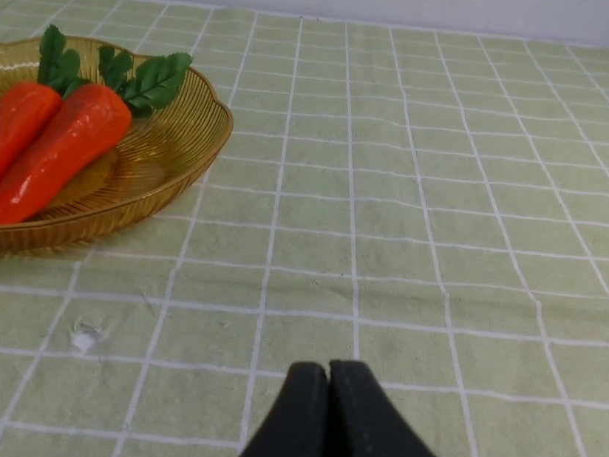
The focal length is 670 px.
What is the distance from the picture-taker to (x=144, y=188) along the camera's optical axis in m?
0.41

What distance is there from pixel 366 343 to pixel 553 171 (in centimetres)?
24.6

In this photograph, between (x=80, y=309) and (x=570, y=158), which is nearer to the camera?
(x=80, y=309)

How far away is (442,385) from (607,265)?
0.517 ft

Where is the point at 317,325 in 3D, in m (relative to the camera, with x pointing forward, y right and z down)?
(0.331, 0.006, 0.048)

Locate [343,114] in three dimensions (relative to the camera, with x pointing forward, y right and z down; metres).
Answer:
(0.534, 0.031, -0.090)

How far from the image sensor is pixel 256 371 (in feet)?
0.99

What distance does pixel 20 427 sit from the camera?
268 millimetres

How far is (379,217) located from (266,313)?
11.6cm

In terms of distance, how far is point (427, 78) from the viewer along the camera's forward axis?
615mm

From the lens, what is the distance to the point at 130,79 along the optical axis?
0.47 metres

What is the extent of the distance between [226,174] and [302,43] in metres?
0.27

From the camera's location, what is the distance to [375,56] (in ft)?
2.14

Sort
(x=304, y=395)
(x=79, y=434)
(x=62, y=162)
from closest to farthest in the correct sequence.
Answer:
(x=304, y=395) → (x=79, y=434) → (x=62, y=162)

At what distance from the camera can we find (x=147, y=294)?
0.34 metres

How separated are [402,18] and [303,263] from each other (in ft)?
1.49

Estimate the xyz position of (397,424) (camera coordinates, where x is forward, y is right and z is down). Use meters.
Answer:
(0.091, 0.013, 0.027)

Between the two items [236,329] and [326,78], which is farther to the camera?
[326,78]

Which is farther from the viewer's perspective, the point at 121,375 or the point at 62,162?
the point at 62,162

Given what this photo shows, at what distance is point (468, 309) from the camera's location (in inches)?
13.86

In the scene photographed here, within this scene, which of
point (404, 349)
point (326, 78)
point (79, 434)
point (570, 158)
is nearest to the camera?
point (79, 434)

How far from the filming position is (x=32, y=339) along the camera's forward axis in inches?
12.09

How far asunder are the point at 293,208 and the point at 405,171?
0.10 m
